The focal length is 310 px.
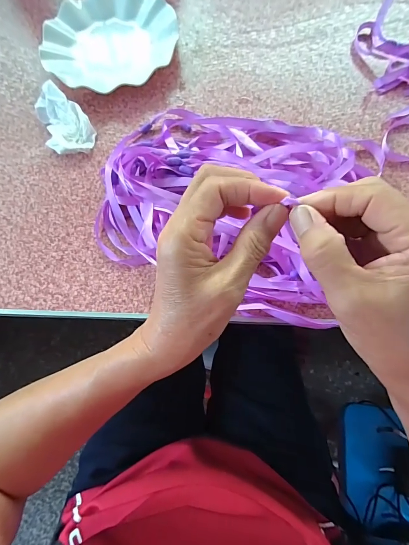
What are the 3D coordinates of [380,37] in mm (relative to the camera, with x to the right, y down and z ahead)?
(241, -323, 436)

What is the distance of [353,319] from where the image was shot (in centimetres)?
17.6

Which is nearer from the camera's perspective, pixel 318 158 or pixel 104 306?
pixel 104 306

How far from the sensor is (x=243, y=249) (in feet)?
0.631

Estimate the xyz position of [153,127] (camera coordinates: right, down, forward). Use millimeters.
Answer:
(-66, -184, 391)

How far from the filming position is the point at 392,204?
0.552 feet

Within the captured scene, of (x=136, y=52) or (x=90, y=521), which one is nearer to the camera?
(x=90, y=521)

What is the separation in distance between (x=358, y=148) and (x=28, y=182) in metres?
0.407

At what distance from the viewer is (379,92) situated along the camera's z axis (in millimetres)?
410

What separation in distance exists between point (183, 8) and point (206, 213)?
450 millimetres

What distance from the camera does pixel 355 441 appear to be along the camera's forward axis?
0.583 metres

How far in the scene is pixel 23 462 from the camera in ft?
0.762

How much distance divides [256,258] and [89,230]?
23.4cm

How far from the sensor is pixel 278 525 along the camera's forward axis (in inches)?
11.79

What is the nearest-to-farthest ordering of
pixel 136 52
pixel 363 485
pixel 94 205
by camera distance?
pixel 94 205 < pixel 136 52 < pixel 363 485

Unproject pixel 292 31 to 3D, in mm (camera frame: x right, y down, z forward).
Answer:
(124, -342, 444)

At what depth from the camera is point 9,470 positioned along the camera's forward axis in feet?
0.749

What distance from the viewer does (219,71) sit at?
0.424 m

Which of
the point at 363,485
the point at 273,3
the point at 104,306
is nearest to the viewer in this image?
the point at 104,306

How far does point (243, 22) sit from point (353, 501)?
79.5 centimetres

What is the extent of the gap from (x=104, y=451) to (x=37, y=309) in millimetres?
230

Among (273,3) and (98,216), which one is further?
(273,3)

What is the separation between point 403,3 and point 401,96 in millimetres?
171
